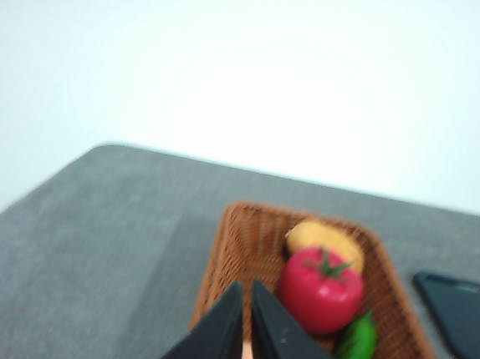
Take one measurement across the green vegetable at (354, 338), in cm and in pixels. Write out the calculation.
Actual size: about 3.2 cm
Edge pixels: (343, 332), (375, 349)
Size in the image = sqrt((375 - 343)^2 + (349 - 332)^2) = 36 px
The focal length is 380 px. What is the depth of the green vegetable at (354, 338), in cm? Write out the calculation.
Distance = focal length * actual size / size in the image = 380 * 3.2 / 36 = 33.8 cm
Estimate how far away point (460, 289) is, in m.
0.53
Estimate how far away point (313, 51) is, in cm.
67.5
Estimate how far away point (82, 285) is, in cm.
39.9
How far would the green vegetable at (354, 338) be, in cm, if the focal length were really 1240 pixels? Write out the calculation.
Distance = focal length * actual size / size in the image = 1240 * 3.2 / 36 = 110.2 cm
